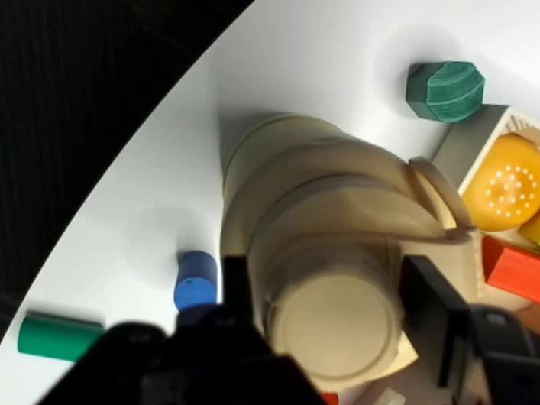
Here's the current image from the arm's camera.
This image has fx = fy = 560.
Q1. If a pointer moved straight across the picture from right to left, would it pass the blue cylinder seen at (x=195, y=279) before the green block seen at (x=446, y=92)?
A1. no

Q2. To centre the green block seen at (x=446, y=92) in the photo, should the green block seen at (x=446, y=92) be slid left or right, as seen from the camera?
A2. left

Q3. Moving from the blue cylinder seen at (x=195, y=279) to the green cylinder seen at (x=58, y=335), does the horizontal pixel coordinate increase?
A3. no

